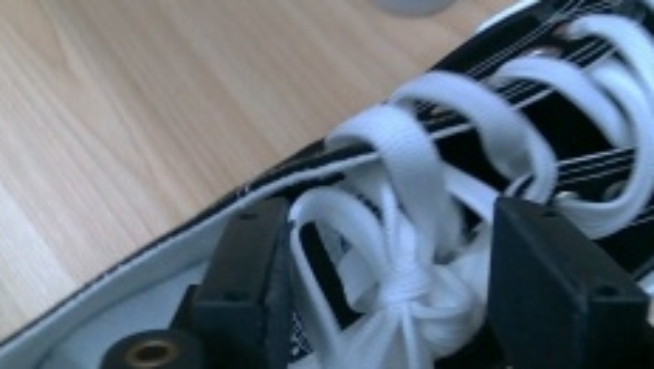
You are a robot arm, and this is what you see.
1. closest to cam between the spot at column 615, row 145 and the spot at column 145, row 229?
spot at column 615, row 145
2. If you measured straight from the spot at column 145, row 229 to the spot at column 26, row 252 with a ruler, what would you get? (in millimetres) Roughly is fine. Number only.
38
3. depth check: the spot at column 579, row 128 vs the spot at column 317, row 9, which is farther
spot at column 317, row 9
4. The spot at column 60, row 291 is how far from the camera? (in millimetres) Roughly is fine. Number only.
192
